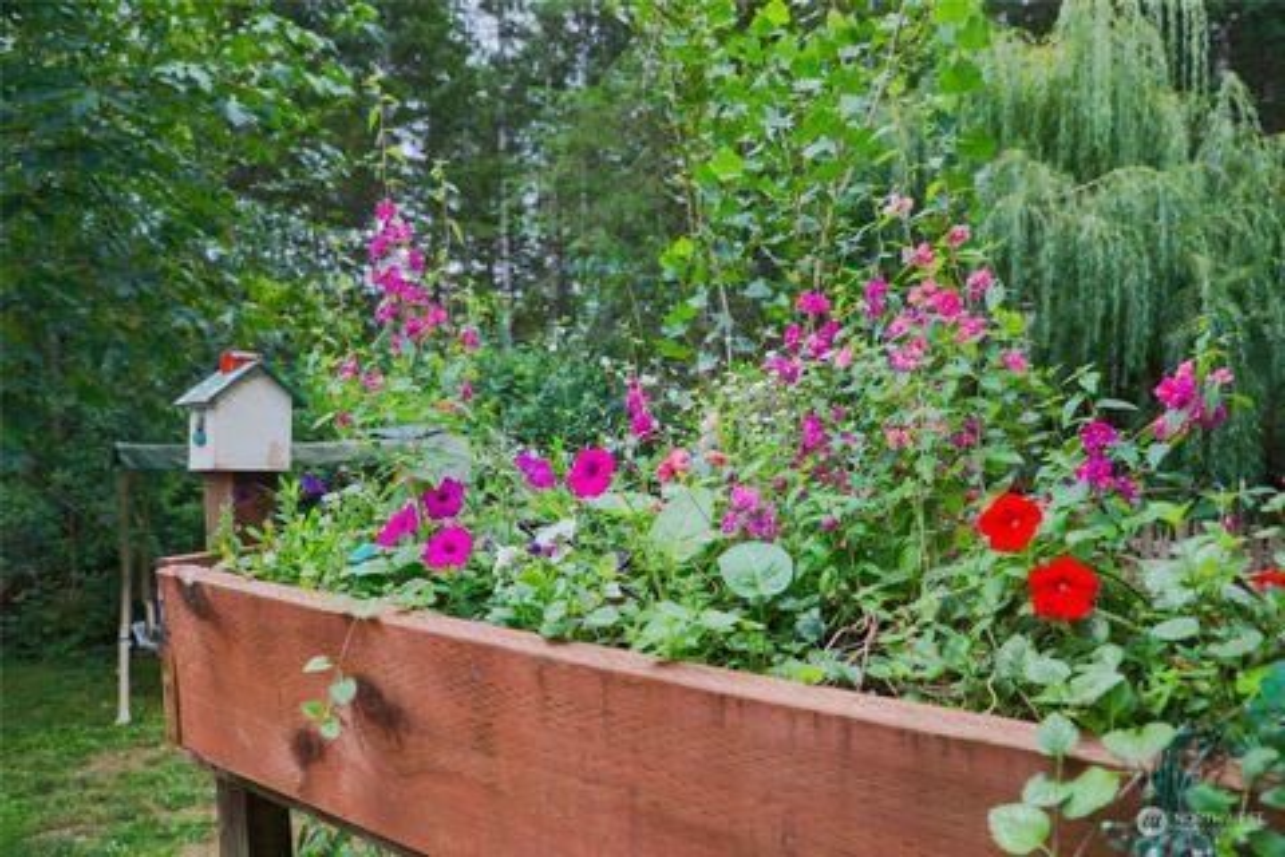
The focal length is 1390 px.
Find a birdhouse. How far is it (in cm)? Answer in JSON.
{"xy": [239, 419], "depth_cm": 208.7}
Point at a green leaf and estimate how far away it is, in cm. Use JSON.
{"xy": [1139, 743], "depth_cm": 112.3}
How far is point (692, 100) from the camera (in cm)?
227.7
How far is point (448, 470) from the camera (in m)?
1.79
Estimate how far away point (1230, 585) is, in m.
1.23
